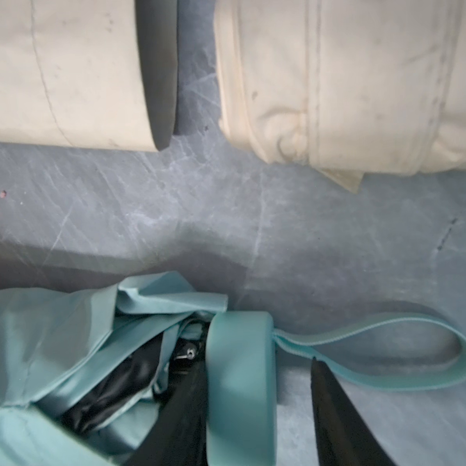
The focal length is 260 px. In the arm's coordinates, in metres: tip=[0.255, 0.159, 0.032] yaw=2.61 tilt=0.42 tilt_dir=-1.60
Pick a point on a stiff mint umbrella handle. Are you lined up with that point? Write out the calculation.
Stiff mint umbrella handle: pixel (243, 383)
Spot straight below the gripper: (263, 378)
Gap right in the image ≈ -0.004 m
Gap up in the image ≈ 0.006 m
Image right, in the arm's axes = (cos(yaw), sin(yaw)) = (cos(2.61), sin(2.61)) = (-0.862, 0.507)
Image up, in the arm's axes = (-sin(yaw), cos(yaw)) = (-0.507, -0.862)
Move = gap right × image right + gap up × image up = -0.004 × (-0.862, 0.507) + 0.006 × (-0.507, -0.862) = (0.000, -0.007) m
New position = tip + move = (0.255, 0.159) + (0.000, -0.007) = (0.255, 0.152) m
Distance to move = √(0.000² + (-0.007)²) = 0.007 m
Lined up (within 0.02 m)? 0.007 < 0.02, so yes
